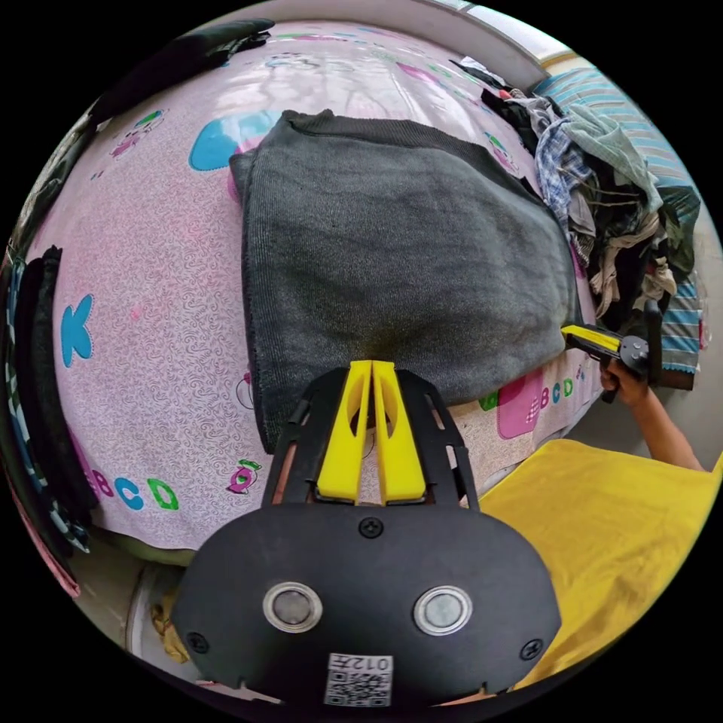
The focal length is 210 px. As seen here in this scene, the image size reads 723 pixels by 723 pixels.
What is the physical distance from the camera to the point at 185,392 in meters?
0.175

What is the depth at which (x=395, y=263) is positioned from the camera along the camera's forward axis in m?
0.193

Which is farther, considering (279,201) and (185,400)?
(185,400)

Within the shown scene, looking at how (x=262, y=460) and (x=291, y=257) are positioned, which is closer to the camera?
(x=291, y=257)

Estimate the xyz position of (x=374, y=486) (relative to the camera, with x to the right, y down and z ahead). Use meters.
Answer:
(0.013, 0.151, 0.243)

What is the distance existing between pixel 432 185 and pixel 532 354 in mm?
278

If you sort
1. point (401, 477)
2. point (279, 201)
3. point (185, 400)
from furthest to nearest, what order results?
1. point (185, 400)
2. point (279, 201)
3. point (401, 477)

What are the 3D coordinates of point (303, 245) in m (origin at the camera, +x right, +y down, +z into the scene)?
(-0.052, -0.104, 0.160)

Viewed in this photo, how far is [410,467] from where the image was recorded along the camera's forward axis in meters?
0.069

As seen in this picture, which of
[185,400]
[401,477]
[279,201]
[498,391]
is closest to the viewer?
[401,477]

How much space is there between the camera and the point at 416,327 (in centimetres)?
20.4

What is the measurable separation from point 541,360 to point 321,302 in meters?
0.342

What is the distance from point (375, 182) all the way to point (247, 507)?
41.0 cm

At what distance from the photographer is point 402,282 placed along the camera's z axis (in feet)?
0.638

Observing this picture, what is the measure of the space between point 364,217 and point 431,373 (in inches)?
6.97

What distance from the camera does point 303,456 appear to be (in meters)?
0.071

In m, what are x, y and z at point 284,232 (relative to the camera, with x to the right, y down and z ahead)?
(-0.067, -0.114, 0.150)

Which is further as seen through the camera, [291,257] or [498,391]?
[498,391]

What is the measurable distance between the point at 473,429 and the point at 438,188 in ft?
1.095

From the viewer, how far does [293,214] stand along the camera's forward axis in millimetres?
150

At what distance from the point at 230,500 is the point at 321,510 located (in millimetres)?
236

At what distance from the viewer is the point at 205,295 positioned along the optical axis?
176mm

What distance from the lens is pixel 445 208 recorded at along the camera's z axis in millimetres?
202
